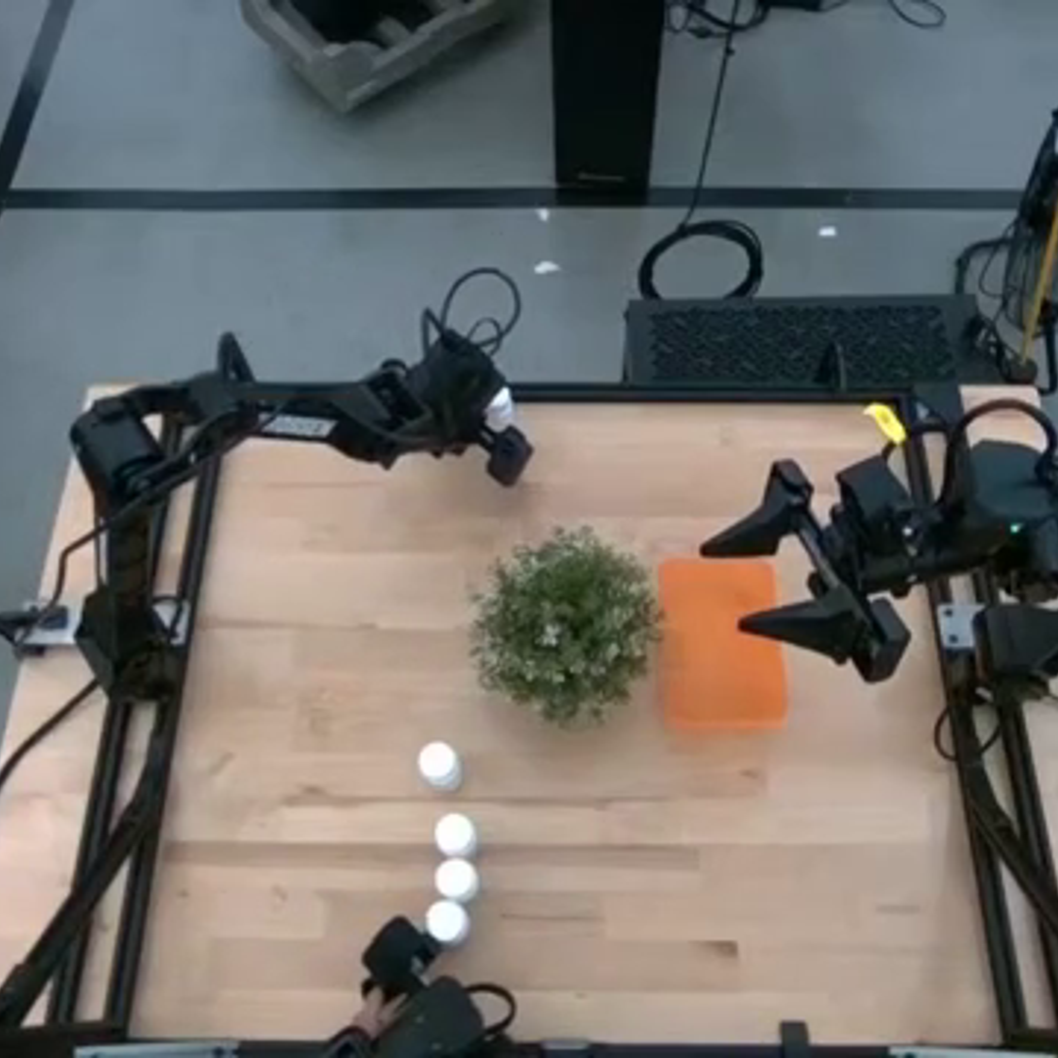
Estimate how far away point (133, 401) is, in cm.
77.0
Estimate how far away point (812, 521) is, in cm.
69.0
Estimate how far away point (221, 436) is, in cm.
77.7
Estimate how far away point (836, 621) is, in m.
0.641
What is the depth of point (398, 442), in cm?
93.7
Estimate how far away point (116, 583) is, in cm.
84.7
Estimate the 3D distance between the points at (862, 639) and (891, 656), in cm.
2.5
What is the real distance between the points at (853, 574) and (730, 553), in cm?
9.0
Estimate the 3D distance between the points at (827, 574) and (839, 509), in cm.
4.8
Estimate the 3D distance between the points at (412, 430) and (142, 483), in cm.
28.3
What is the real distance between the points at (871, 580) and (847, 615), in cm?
5.4
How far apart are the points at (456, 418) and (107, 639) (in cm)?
41.5
